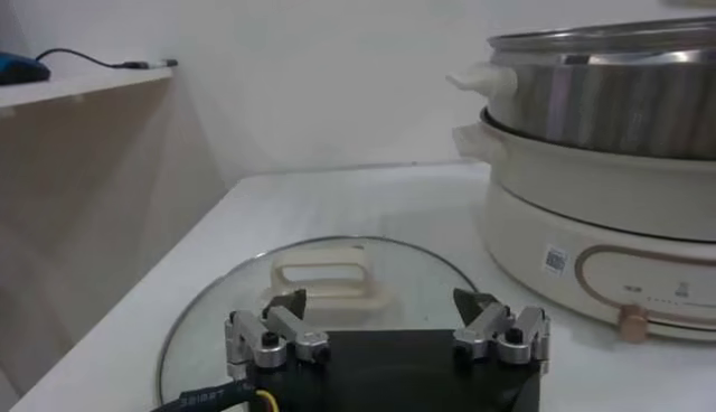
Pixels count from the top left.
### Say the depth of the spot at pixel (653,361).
About 26.8 centimetres.

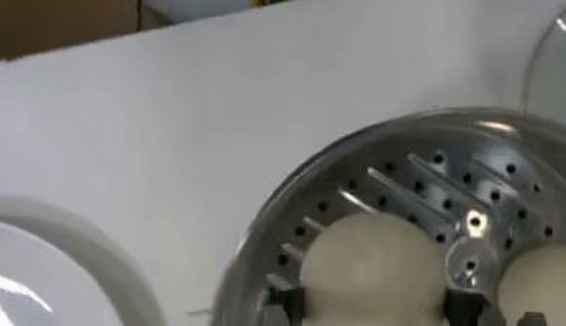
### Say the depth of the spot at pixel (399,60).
About 46.2 centimetres.

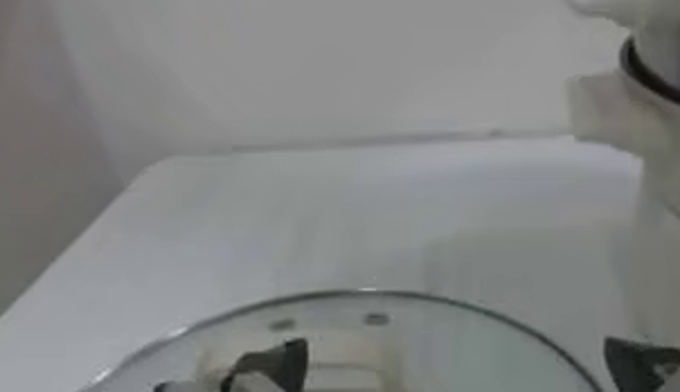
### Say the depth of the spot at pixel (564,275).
About 45.6 centimetres.

